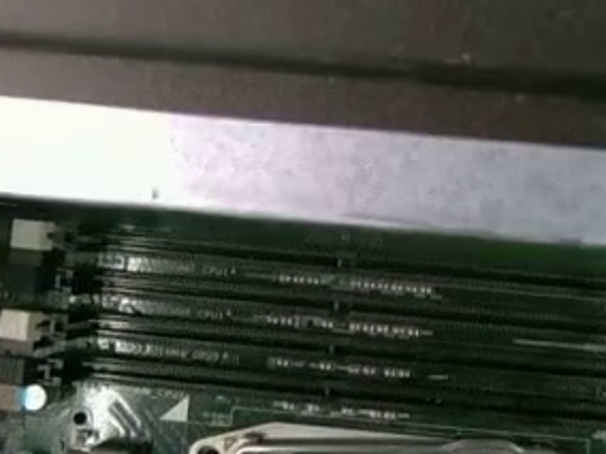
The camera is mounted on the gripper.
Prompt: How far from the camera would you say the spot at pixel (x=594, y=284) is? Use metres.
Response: Approx. 0.193 m

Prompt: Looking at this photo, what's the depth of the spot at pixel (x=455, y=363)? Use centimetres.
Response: Approx. 19.8 cm

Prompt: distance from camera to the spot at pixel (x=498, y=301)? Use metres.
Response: Approx. 0.198 m

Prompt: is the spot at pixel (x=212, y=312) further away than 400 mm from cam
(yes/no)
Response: No

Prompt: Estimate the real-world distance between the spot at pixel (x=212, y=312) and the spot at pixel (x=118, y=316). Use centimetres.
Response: Approx. 2.2 cm

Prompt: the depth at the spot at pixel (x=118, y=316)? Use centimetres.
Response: Approx. 21.0 cm

